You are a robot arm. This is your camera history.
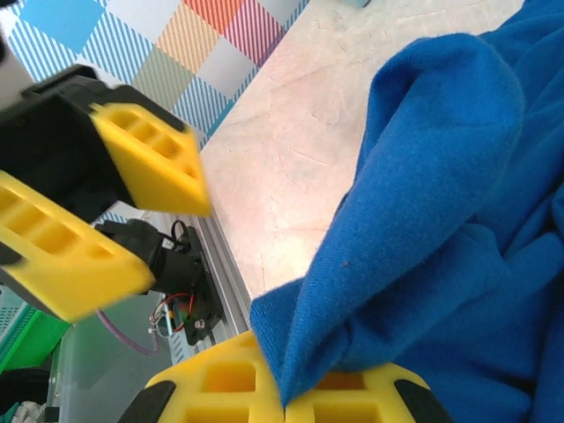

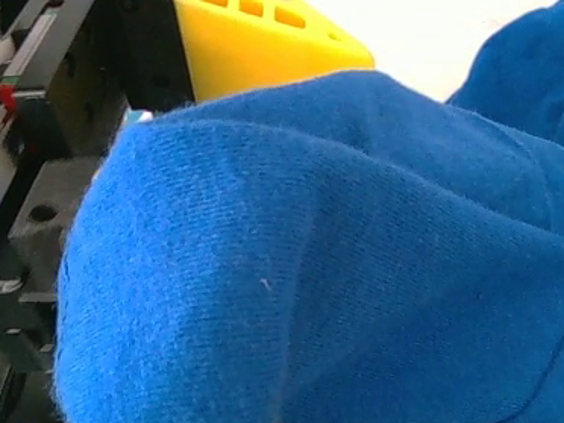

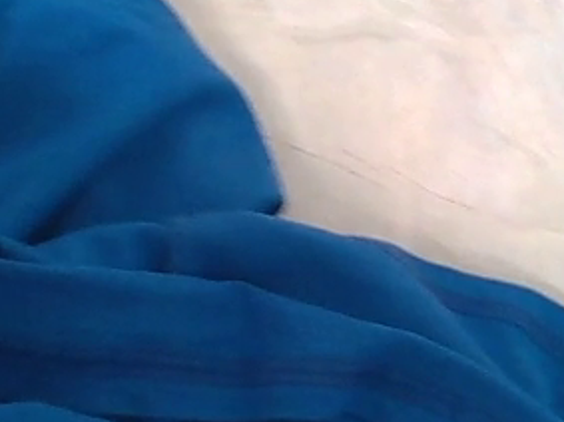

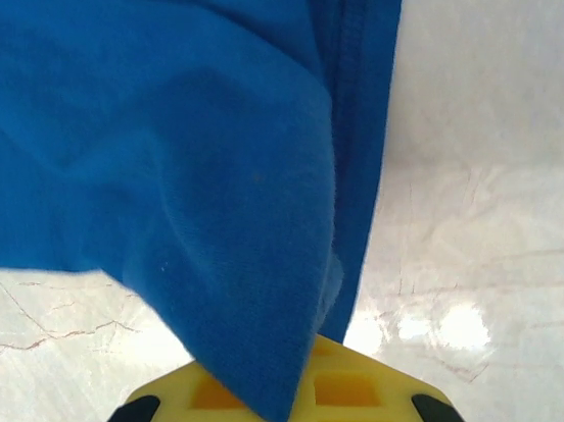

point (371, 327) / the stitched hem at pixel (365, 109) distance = 8.0 centimeters
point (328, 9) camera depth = 12.4 centimeters
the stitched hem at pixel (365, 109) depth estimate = 13.0 centimeters
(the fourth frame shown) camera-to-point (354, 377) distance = 7.1 centimeters
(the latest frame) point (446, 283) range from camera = 14.2 centimeters
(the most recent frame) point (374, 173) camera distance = 13.3 centimeters
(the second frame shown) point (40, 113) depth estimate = 13.5 centimeters
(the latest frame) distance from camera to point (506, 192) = 13.0 centimeters
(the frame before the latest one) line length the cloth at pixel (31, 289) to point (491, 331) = 14.1 centimeters
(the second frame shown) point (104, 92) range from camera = 16.9 centimeters
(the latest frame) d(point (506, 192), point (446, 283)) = 3.7 centimeters
